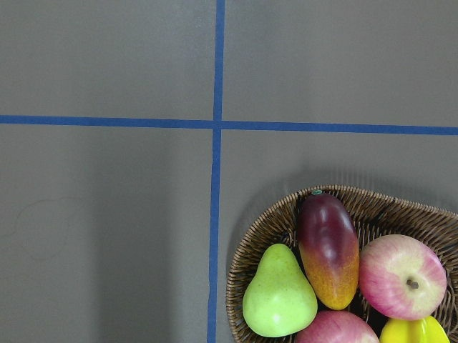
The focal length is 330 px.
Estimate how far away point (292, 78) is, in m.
0.397
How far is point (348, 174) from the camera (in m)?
0.395
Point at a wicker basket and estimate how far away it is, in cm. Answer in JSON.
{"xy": [262, 235], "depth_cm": 36.4}
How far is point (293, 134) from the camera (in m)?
0.395
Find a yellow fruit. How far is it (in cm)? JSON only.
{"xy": [418, 331], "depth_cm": 31.6}
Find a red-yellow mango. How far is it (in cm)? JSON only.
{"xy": [328, 250], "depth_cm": 31.6}
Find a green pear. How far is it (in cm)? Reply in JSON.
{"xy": [279, 296], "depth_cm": 31.9}
